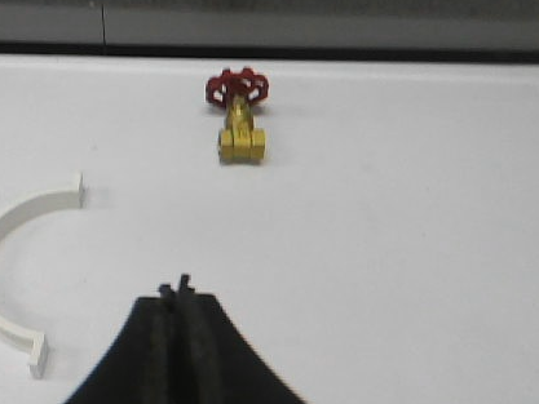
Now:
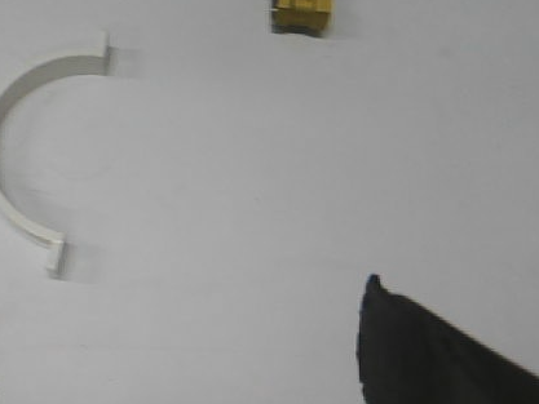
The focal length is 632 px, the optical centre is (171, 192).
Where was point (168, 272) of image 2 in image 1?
hidden
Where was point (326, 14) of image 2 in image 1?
[262, 147]
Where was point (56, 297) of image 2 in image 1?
[38, 396]
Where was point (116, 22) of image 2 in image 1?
[89, 168]
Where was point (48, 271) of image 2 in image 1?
[31, 369]
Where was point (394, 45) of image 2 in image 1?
[324, 169]
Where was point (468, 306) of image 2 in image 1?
[422, 376]
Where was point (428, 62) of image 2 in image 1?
[354, 179]
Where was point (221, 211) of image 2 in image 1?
hidden
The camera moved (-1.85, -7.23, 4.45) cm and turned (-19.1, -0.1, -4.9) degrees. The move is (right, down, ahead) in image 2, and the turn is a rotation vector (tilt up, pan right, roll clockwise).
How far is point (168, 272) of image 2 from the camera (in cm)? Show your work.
Match in image 1: hidden, so can't triangulate
Depth by eye ~ 35.1 cm
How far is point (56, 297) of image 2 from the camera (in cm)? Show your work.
Match in image 1: (38, 396)
Lens distortion: small
With the camera's turn undone = (38, 396) rotated by (19.1, 0.1, 4.9) degrees = (38, 168)
Disparity in y = 168 - 297 = -129 px
Pixels from centre = 168 - 192 = -24 px
Depth = (focal length * move down - pixels from centre * move ahead) / disparity = (632 * (-7.23) - (-24) * 4.45) / (-129) = (-4569.36 - (-106.8)) / (-129) = -4462.56 / (-129) = 34.6 cm
